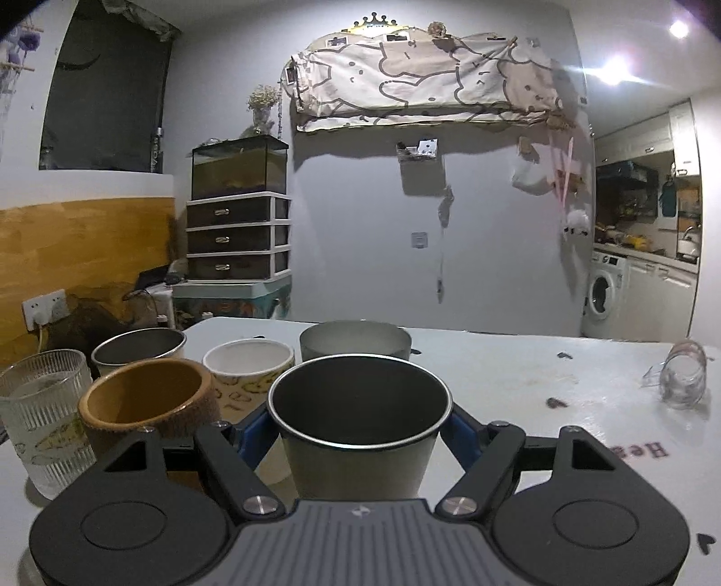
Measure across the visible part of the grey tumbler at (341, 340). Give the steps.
True size ≈ 7.3 cm
Edge pixels: (299, 341), (411, 339)
Size in pixels = √((411 - 299)² + (341 - 339)²) = 112 px
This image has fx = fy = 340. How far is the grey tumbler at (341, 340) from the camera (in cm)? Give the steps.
Distance = focal length · true size / size in pixels = 340 · 7.3 / 112 = 22.2 cm
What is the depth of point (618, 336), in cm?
203.4
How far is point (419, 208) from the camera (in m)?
1.06
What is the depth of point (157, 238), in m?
1.11
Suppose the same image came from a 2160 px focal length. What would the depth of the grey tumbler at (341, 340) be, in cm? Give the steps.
Distance = focal length · true size / size in pixels = 2160 · 7.3 / 112 = 140.8 cm
